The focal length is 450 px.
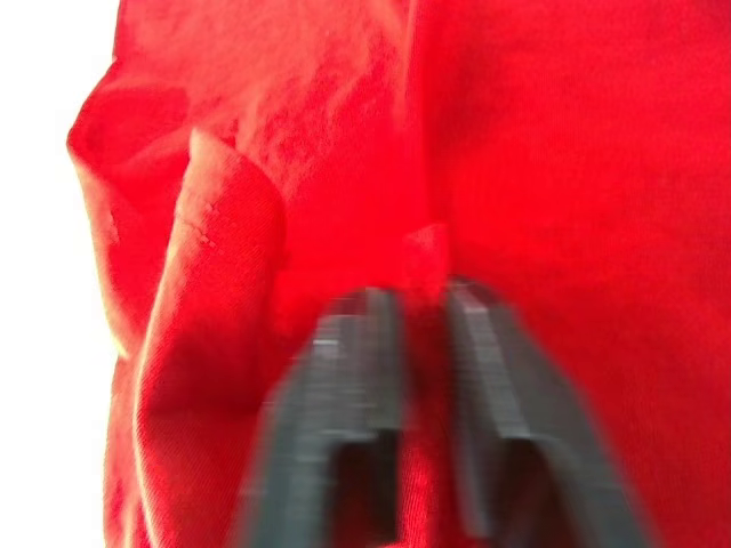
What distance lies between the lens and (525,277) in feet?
0.335

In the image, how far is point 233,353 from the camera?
0.093 meters

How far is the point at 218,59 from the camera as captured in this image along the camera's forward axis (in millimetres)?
161

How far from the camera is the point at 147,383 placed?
0.265ft

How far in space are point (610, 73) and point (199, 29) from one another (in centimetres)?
14.4

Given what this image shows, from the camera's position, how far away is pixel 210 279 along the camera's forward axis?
9.4 centimetres

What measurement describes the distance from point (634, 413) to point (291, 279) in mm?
77

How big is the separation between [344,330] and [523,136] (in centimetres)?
8.2

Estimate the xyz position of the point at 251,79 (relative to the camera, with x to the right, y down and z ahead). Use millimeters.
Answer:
(-39, -65, 152)

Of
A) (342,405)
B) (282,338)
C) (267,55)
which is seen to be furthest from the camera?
(267,55)

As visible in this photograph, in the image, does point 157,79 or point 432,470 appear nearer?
point 432,470

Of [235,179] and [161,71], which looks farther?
[161,71]

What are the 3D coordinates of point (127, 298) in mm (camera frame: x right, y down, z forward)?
(-59, 7, 111)

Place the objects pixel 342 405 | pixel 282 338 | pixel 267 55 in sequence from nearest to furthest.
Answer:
pixel 342 405
pixel 282 338
pixel 267 55

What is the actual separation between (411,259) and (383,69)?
6.6 centimetres

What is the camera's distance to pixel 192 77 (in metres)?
0.158

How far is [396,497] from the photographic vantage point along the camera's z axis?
2.52 inches

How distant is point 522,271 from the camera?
0.103m

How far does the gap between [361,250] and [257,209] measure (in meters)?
0.027

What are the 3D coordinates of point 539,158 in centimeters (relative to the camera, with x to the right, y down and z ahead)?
(4.6, -3.0, 11.8)

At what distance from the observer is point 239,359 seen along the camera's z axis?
9.4 cm

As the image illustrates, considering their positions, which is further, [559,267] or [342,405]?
[559,267]

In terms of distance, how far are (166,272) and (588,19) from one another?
0.137 m
